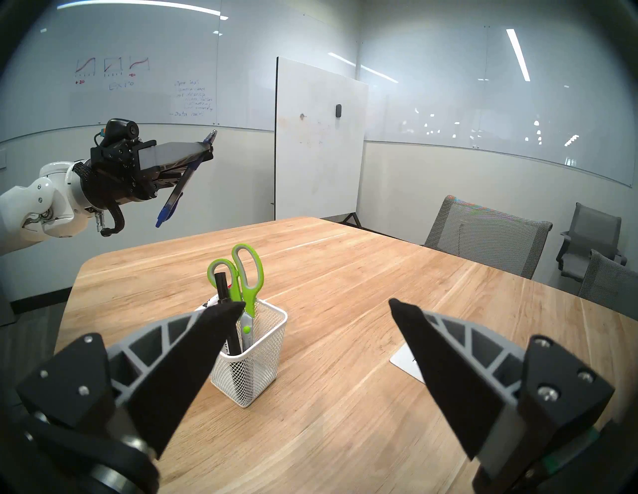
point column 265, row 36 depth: 192.4 centimeters
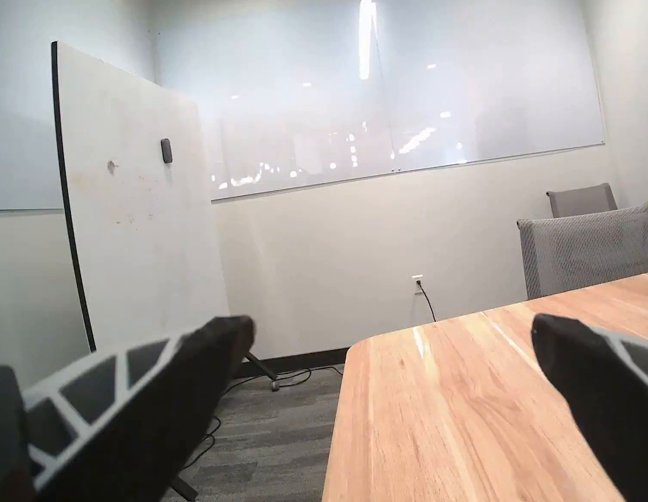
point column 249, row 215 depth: 281.4 centimeters
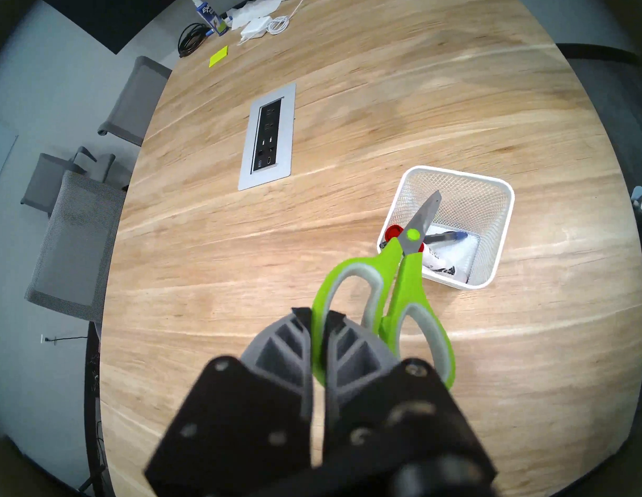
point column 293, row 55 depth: 57.1 centimeters
